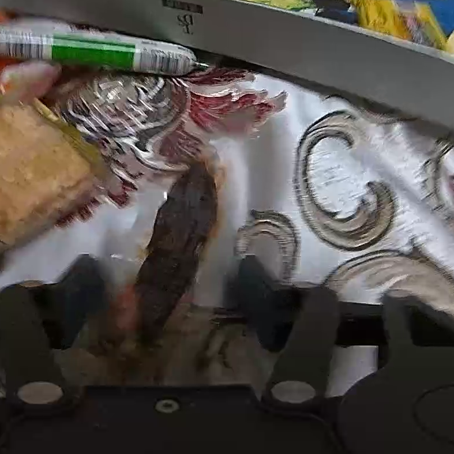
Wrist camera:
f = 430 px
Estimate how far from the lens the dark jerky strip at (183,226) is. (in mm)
~168 mm
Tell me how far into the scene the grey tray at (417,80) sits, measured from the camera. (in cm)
~16.6 cm
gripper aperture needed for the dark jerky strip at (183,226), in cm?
~2.0 cm
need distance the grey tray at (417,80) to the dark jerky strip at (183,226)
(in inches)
~4.8 in
